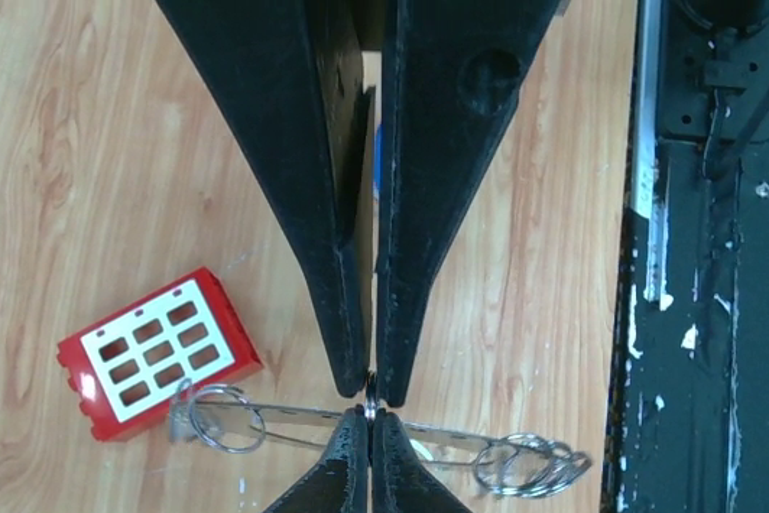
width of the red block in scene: 57 millimeters
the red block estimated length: 97 millimeters
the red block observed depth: 351 millimeters
